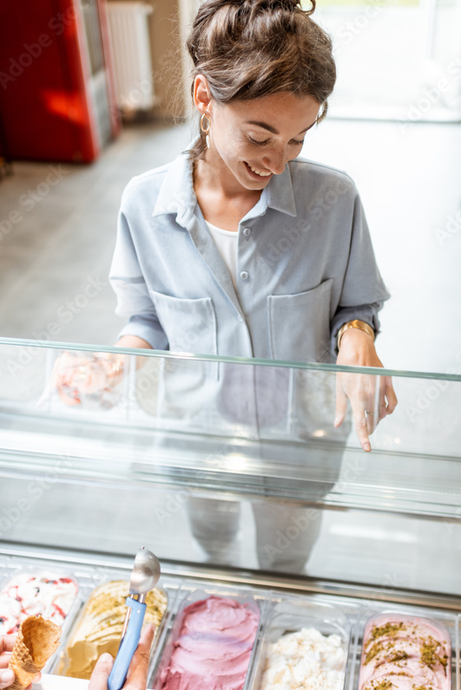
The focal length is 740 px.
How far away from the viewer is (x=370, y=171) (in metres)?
5.60

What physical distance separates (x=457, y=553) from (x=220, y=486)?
149 centimetres

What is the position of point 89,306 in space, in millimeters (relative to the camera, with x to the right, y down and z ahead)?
(-799, -219, 4239)

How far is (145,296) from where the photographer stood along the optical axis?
5.58ft

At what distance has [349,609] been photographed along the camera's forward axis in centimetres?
159

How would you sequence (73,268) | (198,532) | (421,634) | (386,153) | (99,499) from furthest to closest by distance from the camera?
(386,153), (73,268), (99,499), (198,532), (421,634)

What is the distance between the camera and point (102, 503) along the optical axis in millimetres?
2815

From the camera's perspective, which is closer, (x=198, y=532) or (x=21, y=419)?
(x=21, y=419)

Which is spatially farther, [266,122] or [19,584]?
[19,584]

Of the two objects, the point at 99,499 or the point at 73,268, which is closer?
the point at 99,499

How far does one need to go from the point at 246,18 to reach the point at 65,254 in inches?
146

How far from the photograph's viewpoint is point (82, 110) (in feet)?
18.6

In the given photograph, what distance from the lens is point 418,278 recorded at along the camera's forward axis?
441 centimetres

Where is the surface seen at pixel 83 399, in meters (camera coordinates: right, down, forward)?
(-0.30, 0.11, 1.50)

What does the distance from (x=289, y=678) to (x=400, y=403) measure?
616mm

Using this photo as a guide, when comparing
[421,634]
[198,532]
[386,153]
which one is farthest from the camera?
[386,153]

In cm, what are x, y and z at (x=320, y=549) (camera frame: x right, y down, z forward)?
(31, 71, 255)

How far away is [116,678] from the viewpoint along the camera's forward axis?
1101mm

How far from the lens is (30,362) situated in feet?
4.83

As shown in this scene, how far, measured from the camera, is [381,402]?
4.29 feet

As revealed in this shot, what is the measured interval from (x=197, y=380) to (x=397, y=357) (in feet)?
8.36

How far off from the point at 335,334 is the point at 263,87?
62cm

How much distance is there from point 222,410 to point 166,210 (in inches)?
16.3
